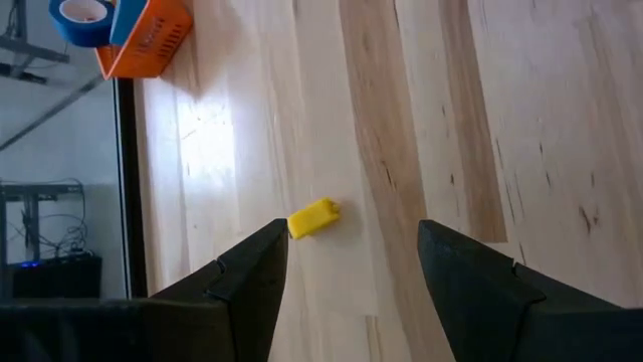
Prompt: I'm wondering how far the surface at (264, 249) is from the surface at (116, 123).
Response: 438 mm.

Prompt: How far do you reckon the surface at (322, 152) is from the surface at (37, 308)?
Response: 229 mm.

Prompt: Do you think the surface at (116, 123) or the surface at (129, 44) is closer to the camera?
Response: The surface at (129, 44).

